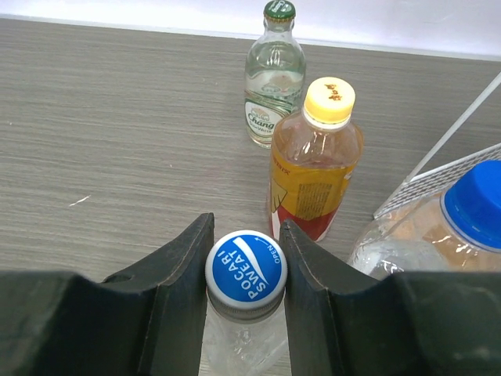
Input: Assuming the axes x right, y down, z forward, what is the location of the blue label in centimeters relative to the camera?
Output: (-0.1, 2.7, 10.8)
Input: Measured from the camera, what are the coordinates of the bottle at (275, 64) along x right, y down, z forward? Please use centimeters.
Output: (2.3, -11.9, 29.5)
